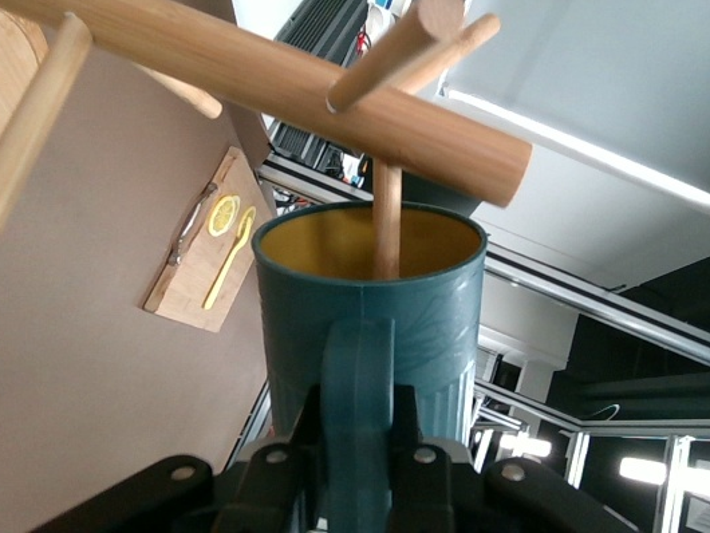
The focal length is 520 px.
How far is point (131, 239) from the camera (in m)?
0.54
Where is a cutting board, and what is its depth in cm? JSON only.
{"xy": [182, 285], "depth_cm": 68.4}
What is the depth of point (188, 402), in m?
1.00
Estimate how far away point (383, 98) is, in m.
0.17
